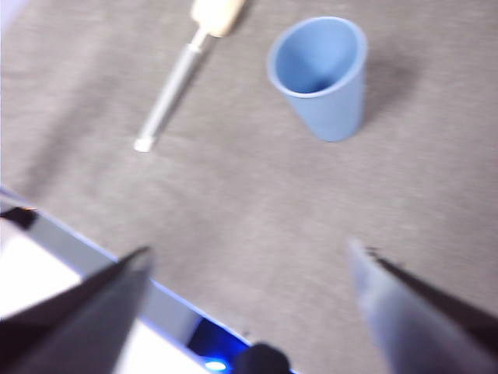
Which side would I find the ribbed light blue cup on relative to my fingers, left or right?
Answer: Right, I think.
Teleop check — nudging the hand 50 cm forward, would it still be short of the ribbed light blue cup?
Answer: no
